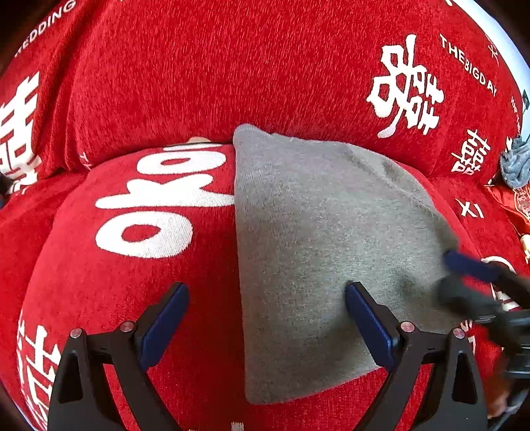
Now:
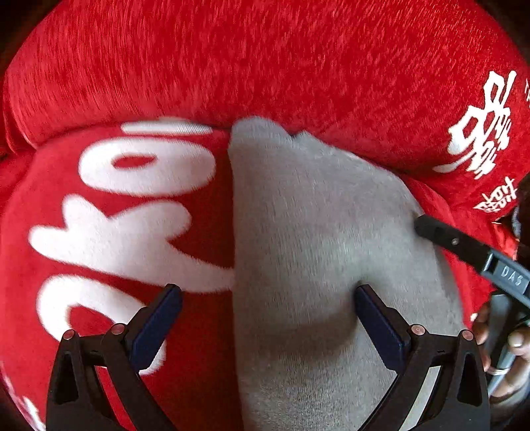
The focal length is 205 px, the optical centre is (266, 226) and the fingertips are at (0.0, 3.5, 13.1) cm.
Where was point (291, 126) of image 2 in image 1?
[266, 129]
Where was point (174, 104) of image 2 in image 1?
[199, 127]
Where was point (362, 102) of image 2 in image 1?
[299, 102]
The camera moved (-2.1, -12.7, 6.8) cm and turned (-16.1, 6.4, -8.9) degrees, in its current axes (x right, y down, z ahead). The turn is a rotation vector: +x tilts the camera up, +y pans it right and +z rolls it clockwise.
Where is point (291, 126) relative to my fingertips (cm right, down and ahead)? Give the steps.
In image 1: (266, 129)
Lens distortion: too large to triangulate
Depth by eye ≈ 15.5 cm
Right of the camera ≈ 2.0 cm
Down from the camera ≈ -8.3 cm
From the fingertips = (right, down, depth) − fingertips = (2.0, -8.3, 15.5) − (0.0, 3.5, 13.1) = (2.0, -11.8, 2.4) cm
Between the fingers? no
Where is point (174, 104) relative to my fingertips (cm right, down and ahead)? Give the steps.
In image 1: (199, 127)
Lens distortion: too large to triangulate
Depth by eye ≈ 12.8 cm
Right of the camera ≈ -7.3 cm
Down from the camera ≈ -9.5 cm
From the fingertips = (right, down, depth) − fingertips = (-7.3, -9.5, 12.8) − (0.0, 3.5, 13.1) = (-7.3, -13.0, -0.3) cm
Between the fingers? no
